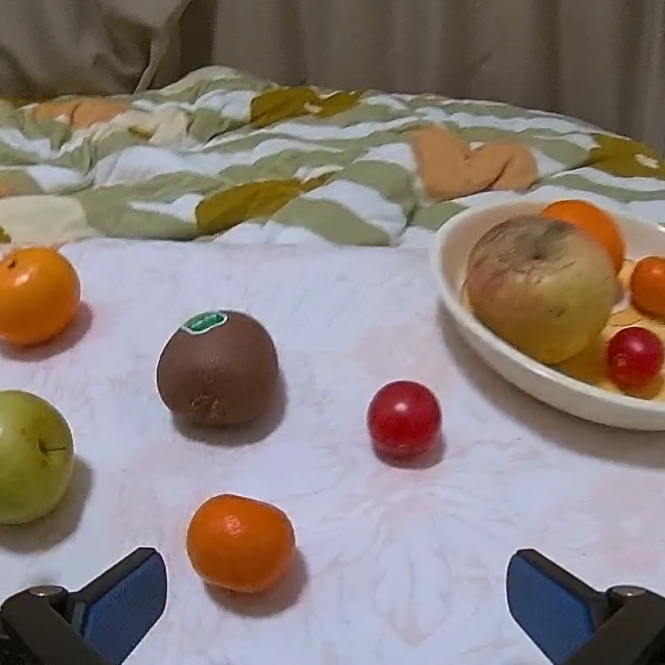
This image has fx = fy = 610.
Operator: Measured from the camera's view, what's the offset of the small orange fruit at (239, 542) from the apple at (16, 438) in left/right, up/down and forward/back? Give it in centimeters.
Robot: Right by 8.8 cm, down by 3.3 cm, back by 1.3 cm
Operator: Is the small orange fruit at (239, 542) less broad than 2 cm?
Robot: Nope
